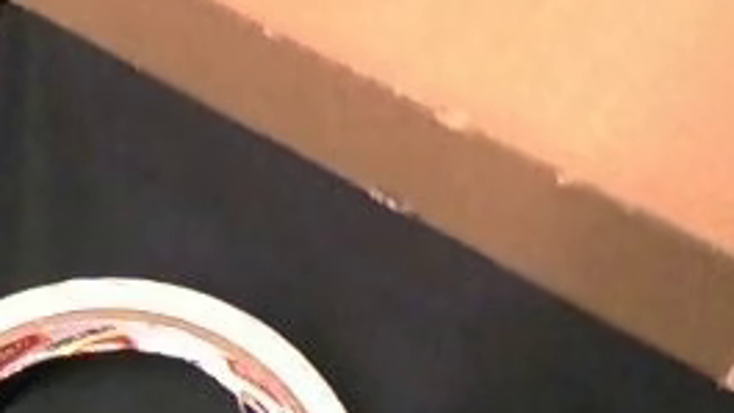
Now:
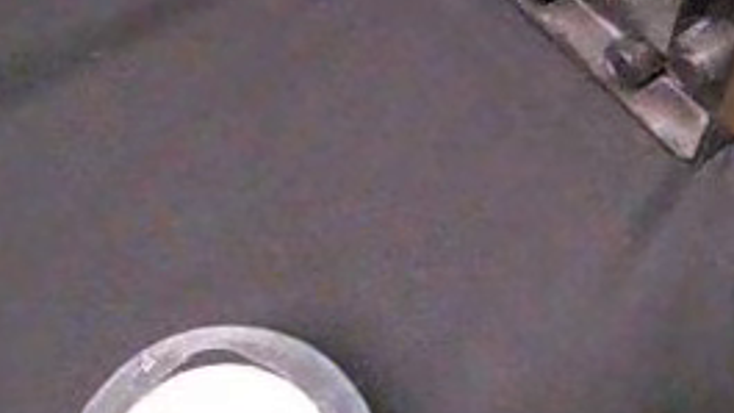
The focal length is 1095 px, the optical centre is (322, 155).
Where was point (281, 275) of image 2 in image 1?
out of view
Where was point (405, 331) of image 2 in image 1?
out of view
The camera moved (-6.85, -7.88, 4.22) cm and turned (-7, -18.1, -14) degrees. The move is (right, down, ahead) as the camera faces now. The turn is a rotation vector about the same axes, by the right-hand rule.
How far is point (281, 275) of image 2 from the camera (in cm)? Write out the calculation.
Same point in image 1: out of view, so can't triangulate
Depth by eye ≈ 23.7 cm
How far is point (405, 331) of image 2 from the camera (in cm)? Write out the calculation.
Same point in image 1: out of view, so can't triangulate
Depth by eye ≈ 22.6 cm
